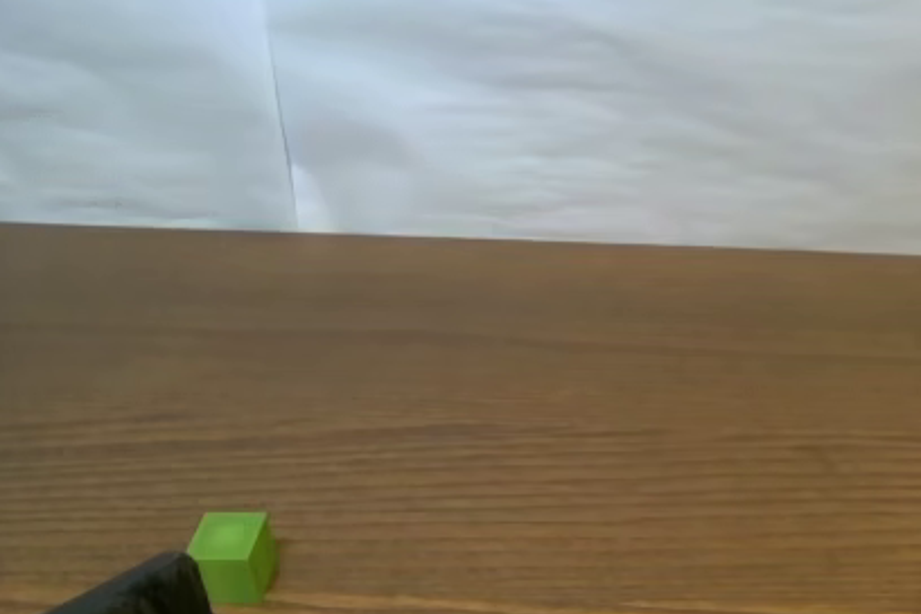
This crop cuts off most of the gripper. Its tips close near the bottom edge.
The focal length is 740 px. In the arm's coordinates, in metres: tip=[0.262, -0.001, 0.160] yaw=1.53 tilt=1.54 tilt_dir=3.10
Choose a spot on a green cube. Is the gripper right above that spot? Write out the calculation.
Green cube: at (233, 556)
Where the gripper would land: below the picture
Error right in the picture ≈ -0.132 m
Error up in the picture ≈ 0.144 m
Picture right, in the arm's axes = (cos(yaw), sin(yaw)) = (cos(1.53), sin(1.53)) = (0.041, 0.999)
Picture up, in the arm's axes = (-sin(yaw), cos(yaw)) = (-0.999, 0.041)
Move = error right * picture right + error up * picture up = -0.132 * (0.041, 0.999) + 0.144 * (-0.999, 0.041) = (-0.149, -0.126) m
New position = tip + move = (0.262, -0.001) + (-0.149, -0.126) = (0.113, -0.127) m
Distance to move = sqrt((-0.149)^2 + (-0.126)^2) = 0.195 m
Lined up (within 0.02 m)? 0.195 >= 0.02, so no
